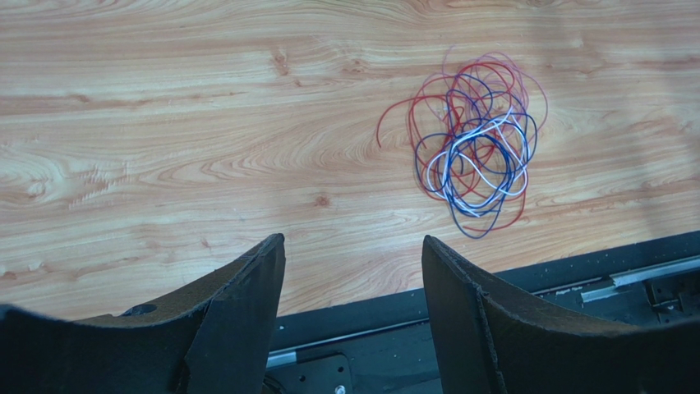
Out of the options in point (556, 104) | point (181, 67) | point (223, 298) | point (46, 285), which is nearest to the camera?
point (223, 298)

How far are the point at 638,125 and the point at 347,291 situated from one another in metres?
0.48

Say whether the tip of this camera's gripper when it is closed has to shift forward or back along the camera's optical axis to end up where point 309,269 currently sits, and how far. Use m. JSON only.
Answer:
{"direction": "forward", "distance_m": 0.239}

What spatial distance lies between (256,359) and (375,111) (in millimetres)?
363

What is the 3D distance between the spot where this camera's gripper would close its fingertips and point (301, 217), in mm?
252

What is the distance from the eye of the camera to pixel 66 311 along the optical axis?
337 mm

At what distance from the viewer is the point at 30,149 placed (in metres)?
0.35

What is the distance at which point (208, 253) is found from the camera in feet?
1.21

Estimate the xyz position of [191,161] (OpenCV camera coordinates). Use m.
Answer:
(-0.177, -0.042, 0.379)

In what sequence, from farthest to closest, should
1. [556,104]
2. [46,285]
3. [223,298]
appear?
[556,104], [46,285], [223,298]

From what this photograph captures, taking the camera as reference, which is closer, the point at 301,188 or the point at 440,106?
the point at 301,188

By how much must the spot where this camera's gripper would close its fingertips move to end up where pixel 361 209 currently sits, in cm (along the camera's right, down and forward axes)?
(0.7, -0.7, 26.0)

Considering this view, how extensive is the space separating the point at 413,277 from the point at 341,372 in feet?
0.42

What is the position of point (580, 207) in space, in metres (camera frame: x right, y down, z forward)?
(0.300, 0.010, 0.469)

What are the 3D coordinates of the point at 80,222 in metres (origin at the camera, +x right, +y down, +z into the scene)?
(-0.274, 0.023, 0.350)

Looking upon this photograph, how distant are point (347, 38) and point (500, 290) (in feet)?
1.36

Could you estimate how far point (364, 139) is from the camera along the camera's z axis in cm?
42.2

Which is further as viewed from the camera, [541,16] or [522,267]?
[541,16]

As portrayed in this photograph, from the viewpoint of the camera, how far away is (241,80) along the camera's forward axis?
40.2cm

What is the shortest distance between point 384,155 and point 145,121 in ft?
0.87

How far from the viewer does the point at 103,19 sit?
381mm

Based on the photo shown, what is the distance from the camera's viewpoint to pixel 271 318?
12.5cm

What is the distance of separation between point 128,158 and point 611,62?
650mm

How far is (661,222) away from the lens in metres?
0.49

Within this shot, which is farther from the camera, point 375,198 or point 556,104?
point 556,104

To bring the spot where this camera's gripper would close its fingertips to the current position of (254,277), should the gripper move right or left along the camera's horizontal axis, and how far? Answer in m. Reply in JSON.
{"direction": "left", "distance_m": 0.028}

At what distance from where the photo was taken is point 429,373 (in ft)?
1.29
